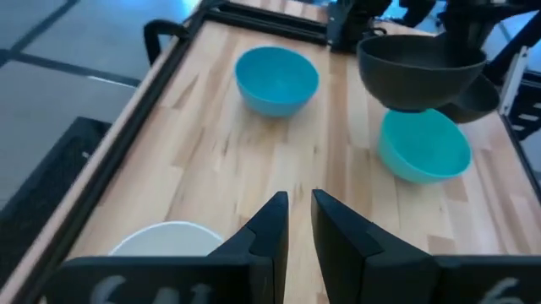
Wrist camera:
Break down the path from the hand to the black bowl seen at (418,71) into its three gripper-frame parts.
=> 145 millimeters right, then 40 millimeters up, then 210 millimeters forward
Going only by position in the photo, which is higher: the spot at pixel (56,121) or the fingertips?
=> the spot at pixel (56,121)
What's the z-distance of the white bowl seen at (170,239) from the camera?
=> 318 millimeters
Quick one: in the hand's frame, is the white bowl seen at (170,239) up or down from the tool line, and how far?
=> 146 millimeters down
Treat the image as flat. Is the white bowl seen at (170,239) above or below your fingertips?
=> below
